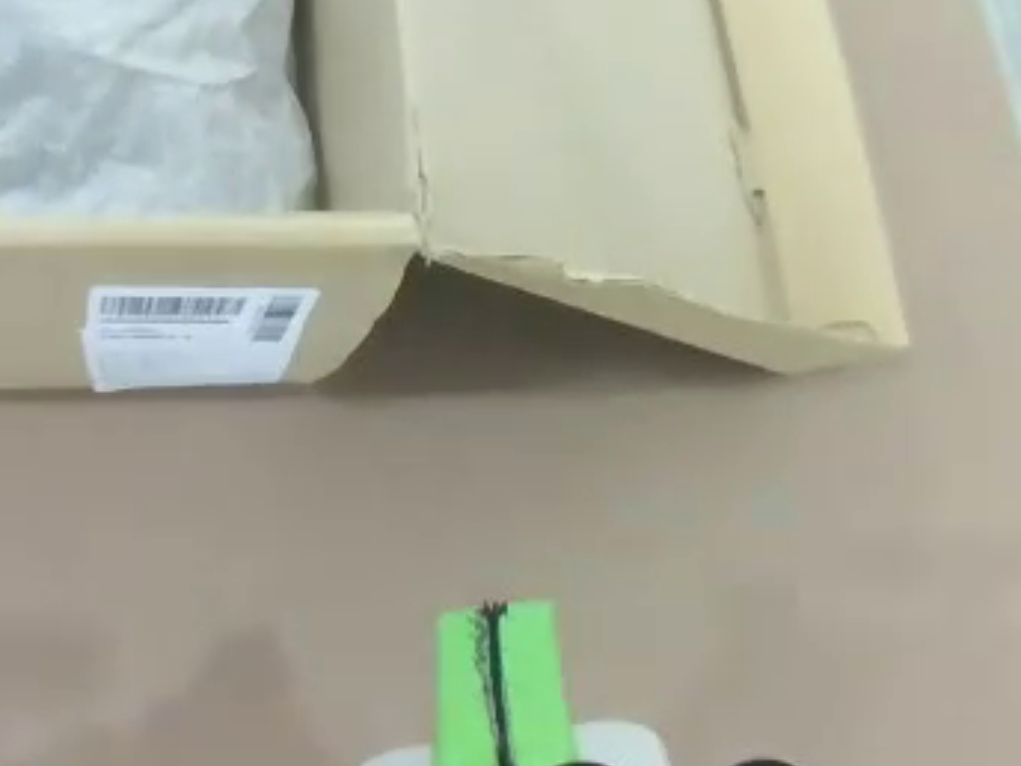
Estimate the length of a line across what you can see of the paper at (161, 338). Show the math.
Real size ≈ 5.0 cm
Endpoints: (84, 338), (298, 338)
Apparent size = 298 - 84 = 214 px
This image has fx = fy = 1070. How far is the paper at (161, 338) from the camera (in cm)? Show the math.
Depth = focal length * real size / apparent size = 1070 * 5.0 / 214 = 25.0 cm
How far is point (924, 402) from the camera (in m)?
0.39
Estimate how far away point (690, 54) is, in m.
0.38
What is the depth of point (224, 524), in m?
0.30
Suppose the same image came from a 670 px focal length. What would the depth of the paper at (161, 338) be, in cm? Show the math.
Depth = focal length * real size / apparent size = 670 * 5.0 / 214 = 15.7 cm
